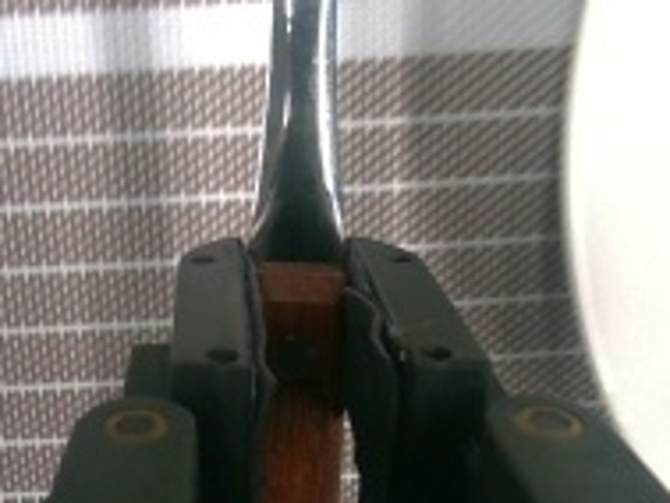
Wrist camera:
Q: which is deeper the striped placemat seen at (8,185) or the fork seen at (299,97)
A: The striped placemat is farther.
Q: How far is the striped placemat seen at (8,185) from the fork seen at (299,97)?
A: Roughly 8.0 cm in a straight line.
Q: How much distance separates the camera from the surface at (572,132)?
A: I'd estimate 12.2 cm.
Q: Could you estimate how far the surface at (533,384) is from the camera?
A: Its depth is about 17.3 cm.
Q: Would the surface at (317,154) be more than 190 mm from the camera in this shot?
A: No
